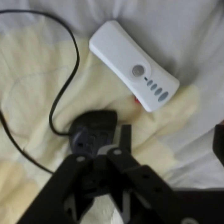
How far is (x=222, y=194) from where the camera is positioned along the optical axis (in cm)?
9.0

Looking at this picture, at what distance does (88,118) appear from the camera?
0.33 meters

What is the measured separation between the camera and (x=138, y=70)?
285 mm

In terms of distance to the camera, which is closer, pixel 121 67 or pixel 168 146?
pixel 121 67

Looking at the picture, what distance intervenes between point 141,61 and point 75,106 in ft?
0.39

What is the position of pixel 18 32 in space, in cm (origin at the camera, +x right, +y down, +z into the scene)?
(-11.3, -9.7, 28.8)

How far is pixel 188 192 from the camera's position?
0.303 ft

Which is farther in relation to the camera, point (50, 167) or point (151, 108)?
point (50, 167)

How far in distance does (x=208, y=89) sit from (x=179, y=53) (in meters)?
0.07

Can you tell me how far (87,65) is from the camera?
30.7cm

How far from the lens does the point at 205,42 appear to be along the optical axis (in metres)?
0.29

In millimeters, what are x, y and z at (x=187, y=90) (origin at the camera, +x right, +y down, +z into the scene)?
(109, -31, 324)

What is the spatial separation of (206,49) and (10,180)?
0.38m

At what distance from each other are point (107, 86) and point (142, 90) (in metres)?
0.05

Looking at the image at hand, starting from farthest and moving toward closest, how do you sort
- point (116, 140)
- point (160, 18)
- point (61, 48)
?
point (116, 140) > point (61, 48) > point (160, 18)

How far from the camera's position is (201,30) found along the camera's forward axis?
28.2 cm

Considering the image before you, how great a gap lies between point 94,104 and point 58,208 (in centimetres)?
25.2

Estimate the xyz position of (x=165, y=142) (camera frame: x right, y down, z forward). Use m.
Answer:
(0.089, 0.051, 0.372)

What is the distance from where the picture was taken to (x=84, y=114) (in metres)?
0.34

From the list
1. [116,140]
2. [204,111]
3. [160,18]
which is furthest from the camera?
[116,140]

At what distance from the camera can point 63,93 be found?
0.33m

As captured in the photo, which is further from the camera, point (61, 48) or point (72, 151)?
point (72, 151)

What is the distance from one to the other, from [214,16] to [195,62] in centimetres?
6.0
